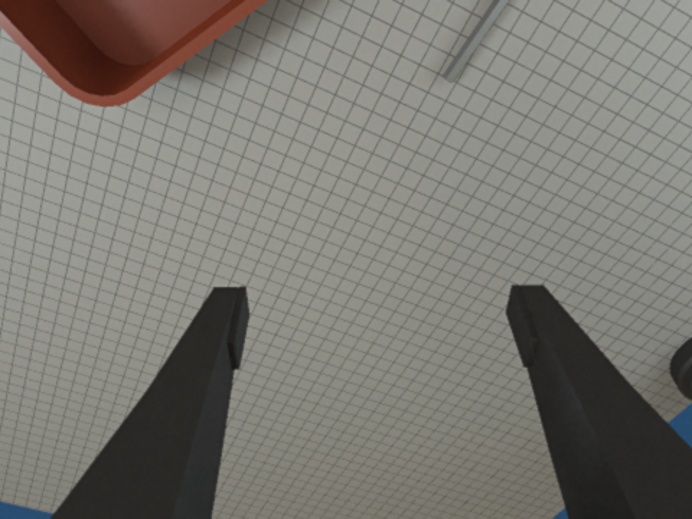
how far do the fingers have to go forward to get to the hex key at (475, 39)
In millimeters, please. Roughly 258 millimeters ahead of the tips.
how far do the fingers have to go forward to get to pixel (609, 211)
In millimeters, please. Roughly 261 millimeters ahead of the tips.
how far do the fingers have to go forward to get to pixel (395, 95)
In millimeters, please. Roughly 266 millimeters ahead of the tips.
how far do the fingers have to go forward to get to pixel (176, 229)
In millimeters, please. Roughly 266 millimeters ahead of the tips.
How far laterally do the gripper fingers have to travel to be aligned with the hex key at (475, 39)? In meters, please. 0.075 meters to the right.
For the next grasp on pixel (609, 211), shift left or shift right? Looks like right.
